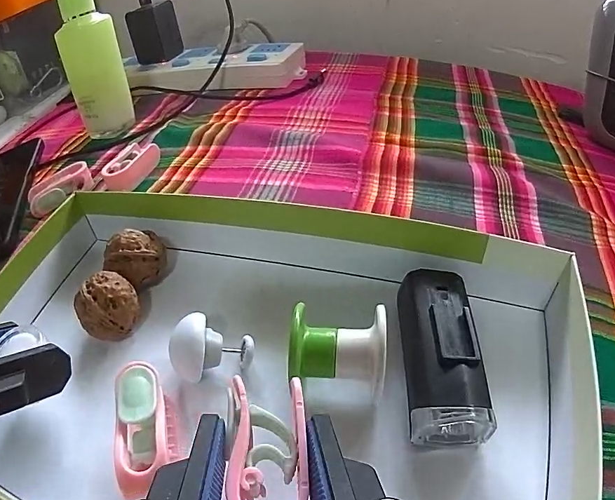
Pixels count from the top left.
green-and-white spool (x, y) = (337, 352)
